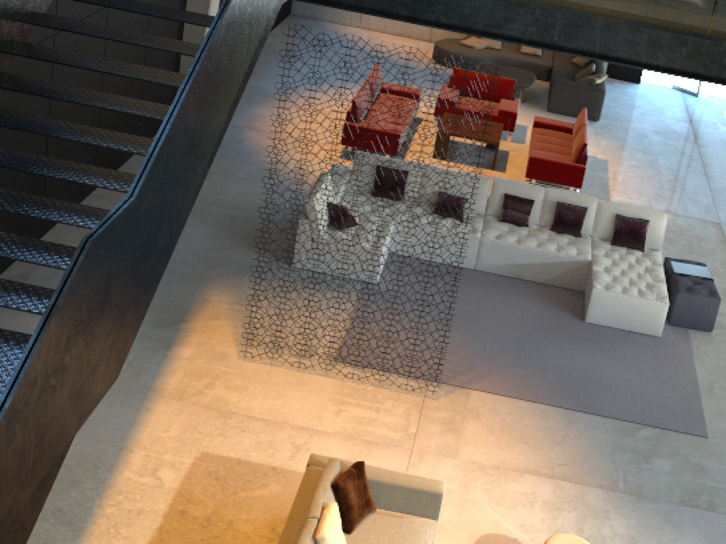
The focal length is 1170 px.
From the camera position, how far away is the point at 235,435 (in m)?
10.2

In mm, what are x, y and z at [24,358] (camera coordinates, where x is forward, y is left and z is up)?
(5878, 1603, -394)

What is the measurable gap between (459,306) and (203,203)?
138 inches

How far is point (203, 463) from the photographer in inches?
386

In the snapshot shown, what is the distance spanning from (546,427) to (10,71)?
5.96m

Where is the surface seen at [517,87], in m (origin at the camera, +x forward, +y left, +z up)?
(19.84, -2.64, 3.17)

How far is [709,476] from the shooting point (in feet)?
34.7

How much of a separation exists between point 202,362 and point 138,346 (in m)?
0.63

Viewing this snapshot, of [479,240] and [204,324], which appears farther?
[479,240]

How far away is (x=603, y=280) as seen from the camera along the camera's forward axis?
42.3 ft

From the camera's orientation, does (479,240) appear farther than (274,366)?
Yes

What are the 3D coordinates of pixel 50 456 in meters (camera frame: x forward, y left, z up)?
(6.49, 1.62, -0.95)

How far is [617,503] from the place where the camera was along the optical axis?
10034mm

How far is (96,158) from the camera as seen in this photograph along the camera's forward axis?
550 inches

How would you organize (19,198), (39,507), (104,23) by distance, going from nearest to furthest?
1. (39,507)
2. (19,198)
3. (104,23)

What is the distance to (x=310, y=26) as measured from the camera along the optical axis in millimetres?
22342

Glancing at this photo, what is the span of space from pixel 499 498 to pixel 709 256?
6.49 meters

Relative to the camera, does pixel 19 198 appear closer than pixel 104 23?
Yes

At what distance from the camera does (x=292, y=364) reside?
446 inches

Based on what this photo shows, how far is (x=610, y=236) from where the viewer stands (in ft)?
45.7

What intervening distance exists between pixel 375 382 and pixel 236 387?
130cm

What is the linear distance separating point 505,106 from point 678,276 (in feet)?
18.2

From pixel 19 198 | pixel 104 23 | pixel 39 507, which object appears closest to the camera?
pixel 39 507
